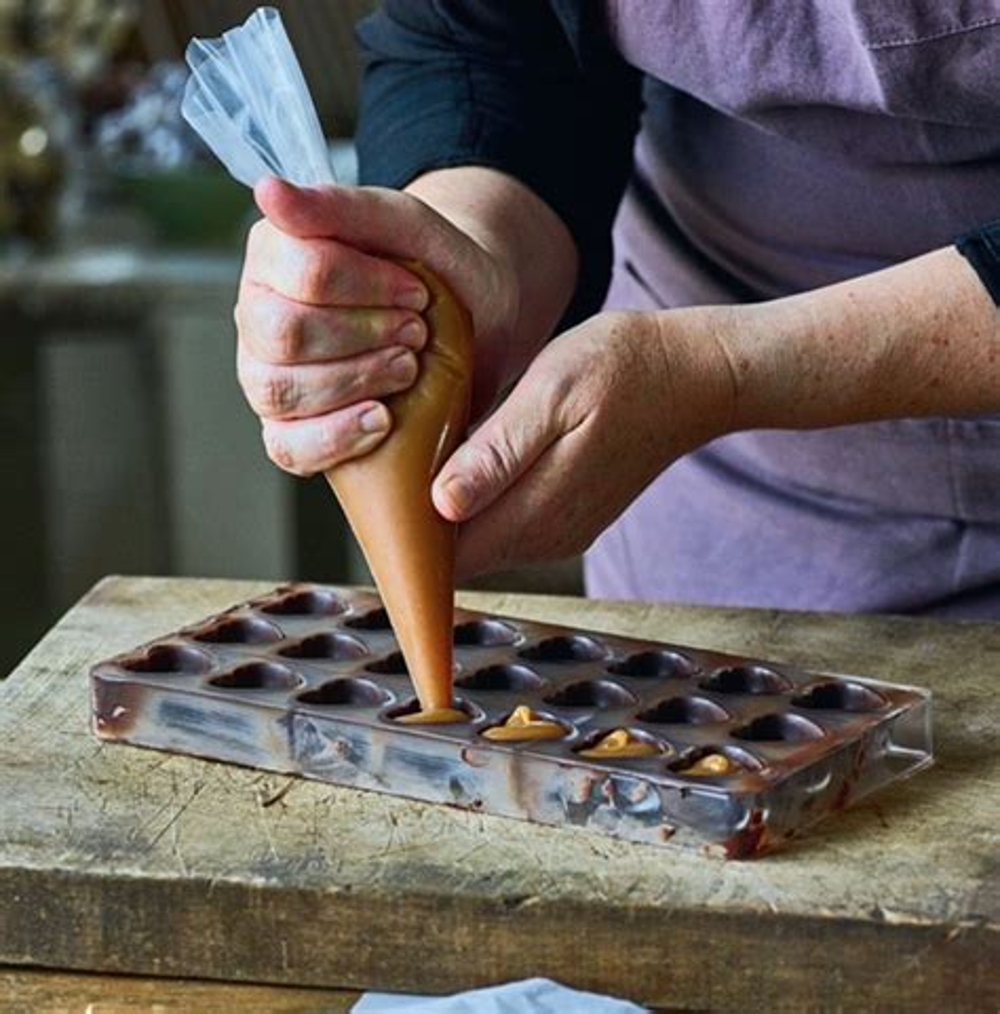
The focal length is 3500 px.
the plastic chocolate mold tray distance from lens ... 115.7 centimetres.
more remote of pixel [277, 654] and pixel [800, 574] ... Pixel [800, 574].
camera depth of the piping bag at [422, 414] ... 115.4 centimetres.
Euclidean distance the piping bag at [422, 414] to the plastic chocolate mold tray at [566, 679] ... 10.0 centimetres.
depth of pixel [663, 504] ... 147.8 centimetres.
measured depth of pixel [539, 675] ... 116.3 centimetres.
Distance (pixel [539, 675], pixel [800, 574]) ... 27.8 centimetres.
